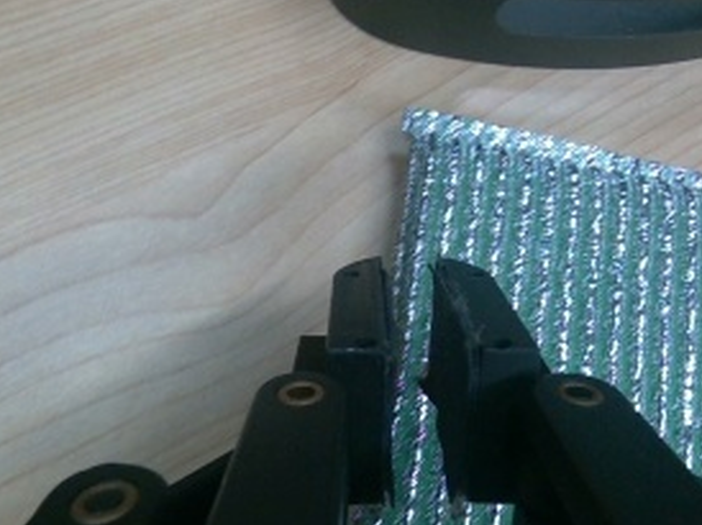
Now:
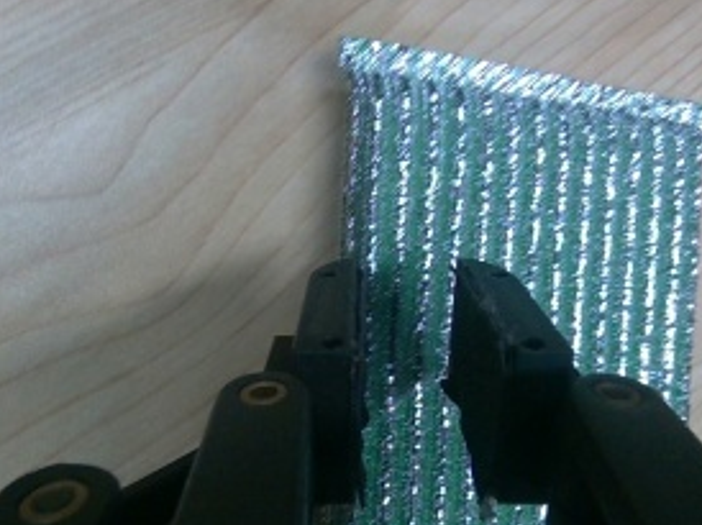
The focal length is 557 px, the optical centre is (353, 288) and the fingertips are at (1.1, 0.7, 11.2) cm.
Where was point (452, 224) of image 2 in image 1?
[491, 255]
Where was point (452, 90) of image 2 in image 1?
[497, 150]
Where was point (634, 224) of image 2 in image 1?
[670, 272]
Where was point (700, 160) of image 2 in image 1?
out of view
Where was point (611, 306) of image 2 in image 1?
[648, 347]
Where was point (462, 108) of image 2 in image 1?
[505, 164]
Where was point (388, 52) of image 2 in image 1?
[444, 120]
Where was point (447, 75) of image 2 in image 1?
[493, 138]
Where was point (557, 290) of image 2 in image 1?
[592, 327]
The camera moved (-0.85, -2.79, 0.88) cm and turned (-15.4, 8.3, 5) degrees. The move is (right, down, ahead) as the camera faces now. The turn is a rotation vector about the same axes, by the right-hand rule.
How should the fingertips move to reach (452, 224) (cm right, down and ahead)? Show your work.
Same point in image 1: (491, 255)
Lens distortion: small
Corrected for the turn = (491, 255) rotated by (15.4, -8.3, -5) degrees = (403, 92)
Disparity in y = 92 - 224 = -132 px
Pixels from centre = 92 - 288 = -196 px
Depth = (focal length · move down - pixels from centre · move ahead) / disparity = (557 · (-2.79) - (-196) · 0.88) / (-132) = (-1554.03 - (-172.48)) / (-132) = -1381.55 / (-132) = 10.5 cm
Right of the camera = (x - centre x) · depth / focal length = (452 - 353) · 10.5 / 557 = 1.9 cm
Down from the camera = (y - centre y) · depth / focal length = (224 - 288) · 10.5 / 557 = -1.2 cm
From the fingertips = (right, down, depth) - fingertips = (1.9, -1.2, 10.5) - (1.1, 0.7, 11.2) = (0.8, -1.9, -0.7) cm
Would closing now pinch that exact spot? no
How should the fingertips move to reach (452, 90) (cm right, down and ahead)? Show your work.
Same point in image 1: (497, 150)
Lens distortion: small
Corrected for the turn = (497, 150) rotated by (15.4, -8.3, -5) degrees = (404, -29)
Disparity in y = -29 - 90 = -119 px
Pixels from centre = -29 - 288 = -317 px
Depth = (focal length · move down - pixels from centre · move ahead) / disparity = (557 · (-2.79) - (-317) · 0.88) / (-119) = (-1554.03 - (-278.96)) / (-119) = -1275.07 / (-119) = 10.7 cm
Right of the camera = (x - centre x) · depth / focal length = (452 - 353) · 10.7 / 557 = 1.9 cm
Down from the camera = (y - centre y) · depth / focal length = (90 - 288) · 10.7 / 557 = -3.8 cm
From the fingertips = (right, down, depth) - fingertips = (1.9, -3.8, 10.7) - (1.1, 0.7, 11.2) = (0.8, -4.5, -0.5) cm
Would closing now pinch that exact spot? no
